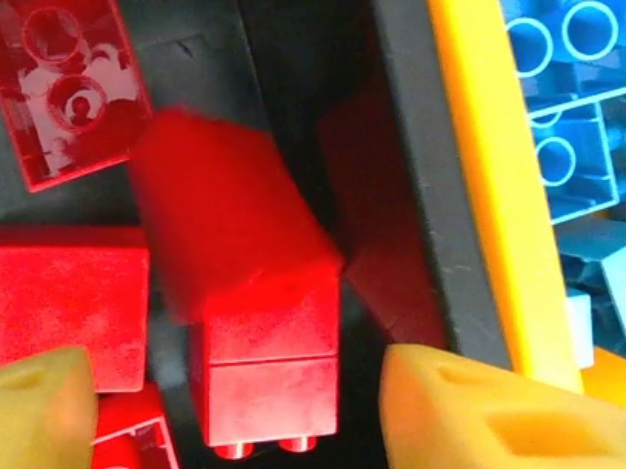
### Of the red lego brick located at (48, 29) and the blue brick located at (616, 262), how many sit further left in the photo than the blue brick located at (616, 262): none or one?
One.

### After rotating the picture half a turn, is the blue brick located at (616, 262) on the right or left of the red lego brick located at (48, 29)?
Left.

